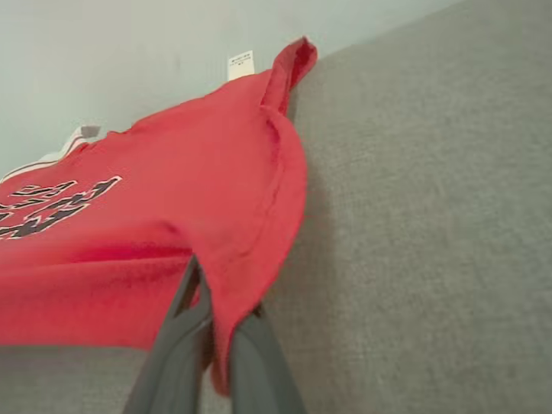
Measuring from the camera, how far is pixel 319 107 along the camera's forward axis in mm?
283

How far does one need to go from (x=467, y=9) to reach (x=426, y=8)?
13.6 centimetres

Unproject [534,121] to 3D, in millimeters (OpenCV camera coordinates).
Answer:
(119, -39, 191)

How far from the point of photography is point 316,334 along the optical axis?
0.15 meters

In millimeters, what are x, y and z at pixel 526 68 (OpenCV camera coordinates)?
(135, -74, 225)

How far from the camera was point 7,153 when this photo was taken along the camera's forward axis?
52.4cm

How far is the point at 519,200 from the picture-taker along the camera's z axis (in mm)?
161

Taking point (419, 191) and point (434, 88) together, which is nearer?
point (419, 191)

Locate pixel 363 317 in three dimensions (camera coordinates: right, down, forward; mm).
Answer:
(34, 43, 146)

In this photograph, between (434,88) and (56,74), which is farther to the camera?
(56,74)

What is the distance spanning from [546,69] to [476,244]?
125mm

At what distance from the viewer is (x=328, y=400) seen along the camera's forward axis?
0.13 metres

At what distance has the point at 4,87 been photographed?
0.47 metres

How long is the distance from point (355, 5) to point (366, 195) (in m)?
0.32

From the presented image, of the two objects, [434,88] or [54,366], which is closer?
[54,366]

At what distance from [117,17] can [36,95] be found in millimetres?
158

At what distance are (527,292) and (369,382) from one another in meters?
0.06

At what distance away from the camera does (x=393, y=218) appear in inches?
6.94

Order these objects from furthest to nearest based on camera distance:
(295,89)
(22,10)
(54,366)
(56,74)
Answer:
(56,74), (22,10), (295,89), (54,366)

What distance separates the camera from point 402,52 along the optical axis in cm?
29.8

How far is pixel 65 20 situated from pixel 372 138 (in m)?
0.40

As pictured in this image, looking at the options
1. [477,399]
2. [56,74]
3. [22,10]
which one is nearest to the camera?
[477,399]

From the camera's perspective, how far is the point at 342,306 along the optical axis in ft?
0.50
